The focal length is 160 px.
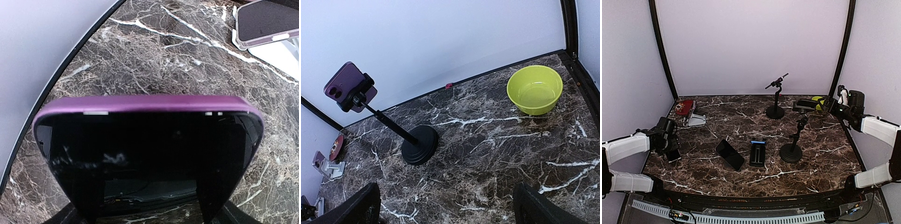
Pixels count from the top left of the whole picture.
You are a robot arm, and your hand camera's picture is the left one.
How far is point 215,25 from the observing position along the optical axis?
0.582 ft

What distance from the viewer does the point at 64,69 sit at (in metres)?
0.172

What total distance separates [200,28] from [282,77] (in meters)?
0.132

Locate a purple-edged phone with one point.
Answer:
(149, 159)

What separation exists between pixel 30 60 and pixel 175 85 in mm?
179

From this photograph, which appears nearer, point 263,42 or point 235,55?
point 263,42

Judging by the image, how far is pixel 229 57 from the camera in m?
0.166

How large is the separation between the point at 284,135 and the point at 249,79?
0.084 metres

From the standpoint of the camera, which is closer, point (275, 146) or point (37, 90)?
point (275, 146)

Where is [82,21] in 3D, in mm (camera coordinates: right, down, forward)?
(-94, -135, 197)

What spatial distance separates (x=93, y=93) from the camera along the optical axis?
0.526ft

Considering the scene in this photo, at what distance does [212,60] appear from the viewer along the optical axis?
0.166 m

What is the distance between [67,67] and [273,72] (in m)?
0.262

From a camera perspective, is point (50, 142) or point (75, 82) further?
point (75, 82)

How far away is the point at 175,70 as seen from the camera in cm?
16.4

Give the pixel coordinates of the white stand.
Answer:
[285,51]

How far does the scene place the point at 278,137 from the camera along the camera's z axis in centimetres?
14.3

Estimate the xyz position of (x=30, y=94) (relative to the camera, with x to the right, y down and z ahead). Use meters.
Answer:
(-0.162, -0.026, 0.185)

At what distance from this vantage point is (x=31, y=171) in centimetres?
14.3
